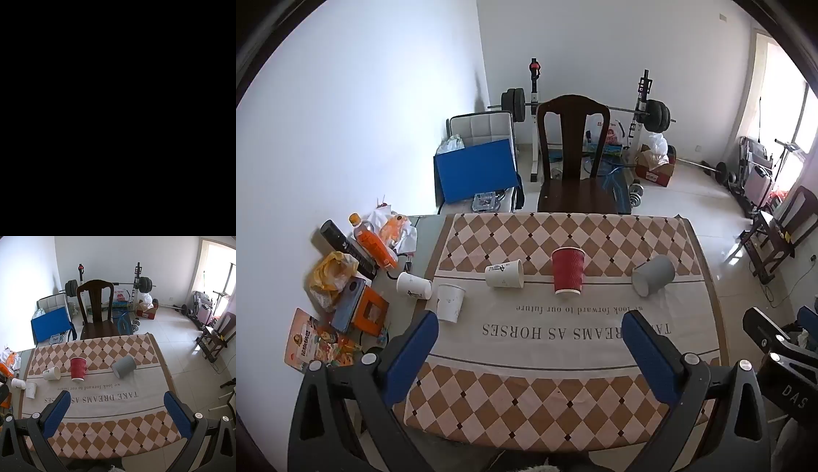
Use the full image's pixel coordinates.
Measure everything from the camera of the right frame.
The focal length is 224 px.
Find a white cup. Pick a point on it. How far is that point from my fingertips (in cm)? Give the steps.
Where the fingertips would meet: at (528, 305), depth: about 13.1 cm
White cup: at (504, 273), depth: about 54.8 cm
Ahead = object depth - fingertip depth = 54.8 - 13.1 = 41.7 cm
Right of the fingertips: about -5.9 cm
Down from the fingertips: about 3.2 cm
Distance = sqrt(ahead^2 + right^2 + down^2) = sqrt(41.7^2 + (-5.9)^2 + 3.2^2) = 42.2 cm
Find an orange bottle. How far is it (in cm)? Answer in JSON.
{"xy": [373, 241], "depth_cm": 52.7}
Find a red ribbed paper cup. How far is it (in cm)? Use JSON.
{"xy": [568, 270], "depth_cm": 53.3}
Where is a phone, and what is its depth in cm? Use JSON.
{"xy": [349, 308], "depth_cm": 41.7}
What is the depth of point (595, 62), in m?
1.492
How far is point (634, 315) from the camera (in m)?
0.104
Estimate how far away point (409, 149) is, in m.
0.861
